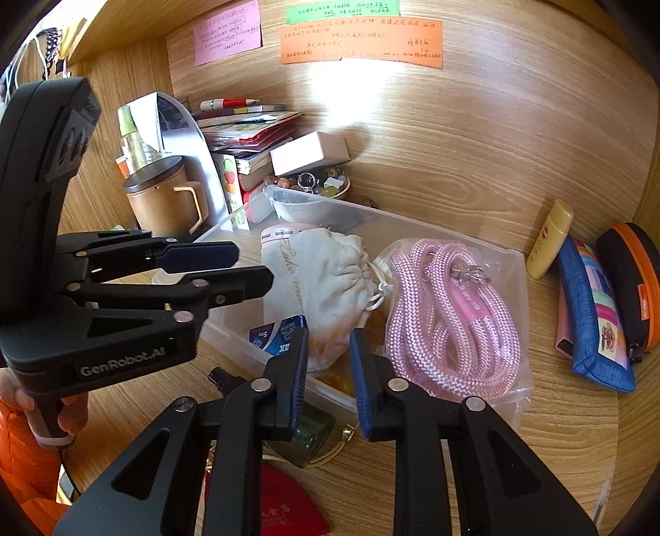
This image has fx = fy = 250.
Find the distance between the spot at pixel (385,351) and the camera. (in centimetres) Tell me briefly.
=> Its depth is about 12 cm.
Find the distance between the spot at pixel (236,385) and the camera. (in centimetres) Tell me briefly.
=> Its depth is about 15 cm.
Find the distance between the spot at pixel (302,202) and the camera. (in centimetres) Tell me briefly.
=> Its depth is about 26 cm.
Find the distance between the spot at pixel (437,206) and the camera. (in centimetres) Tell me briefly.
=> Its depth is about 31 cm.
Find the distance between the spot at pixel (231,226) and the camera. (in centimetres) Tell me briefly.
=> Its depth is about 23 cm.
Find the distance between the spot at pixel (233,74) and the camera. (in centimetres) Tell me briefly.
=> Its depth is about 29 cm.
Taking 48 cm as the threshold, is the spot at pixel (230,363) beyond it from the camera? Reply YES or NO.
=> NO
